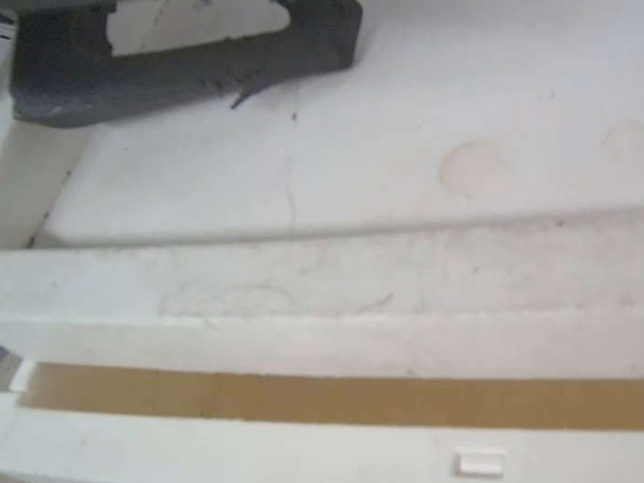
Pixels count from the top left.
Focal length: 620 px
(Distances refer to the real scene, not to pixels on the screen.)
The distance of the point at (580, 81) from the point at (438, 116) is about 0.03 m.
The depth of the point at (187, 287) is 0.12 m.
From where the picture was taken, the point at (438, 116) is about 0.12 m away.
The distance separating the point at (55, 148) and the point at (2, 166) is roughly 0.01 m.
